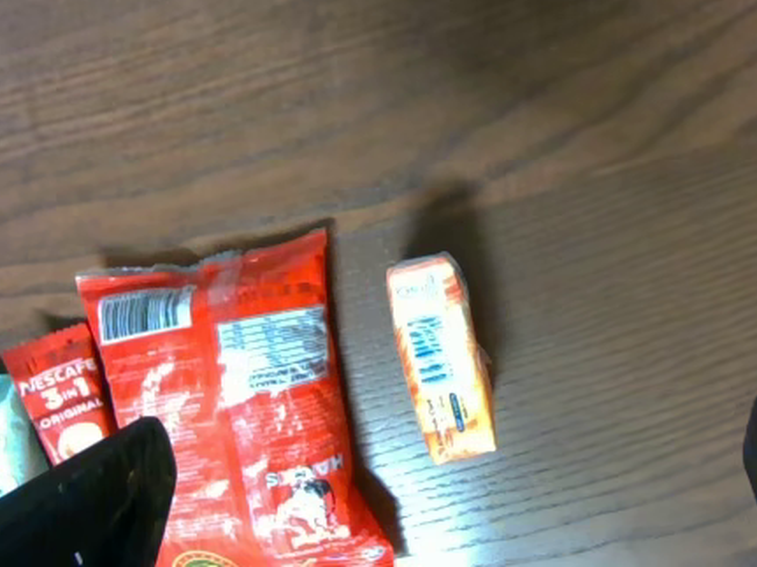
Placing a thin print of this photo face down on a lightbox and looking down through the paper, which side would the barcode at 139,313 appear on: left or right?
right
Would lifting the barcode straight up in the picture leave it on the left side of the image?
yes
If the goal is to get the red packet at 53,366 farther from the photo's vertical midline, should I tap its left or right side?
right
